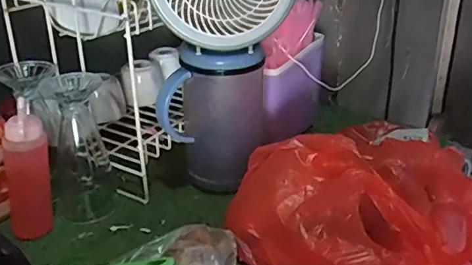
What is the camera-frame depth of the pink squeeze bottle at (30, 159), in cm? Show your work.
Opposite edges: (22, 97), (32, 239)
Physical size across the view ≈ 18.4 cm
Apparent size = sqrt((32 - 22)^2 + (239 - 97)^2) = 142 px
Focal length ≈ 480 px
Distance = focal length * physical size / apparent size = 480 * 18.4 / 142 = 62.2 cm
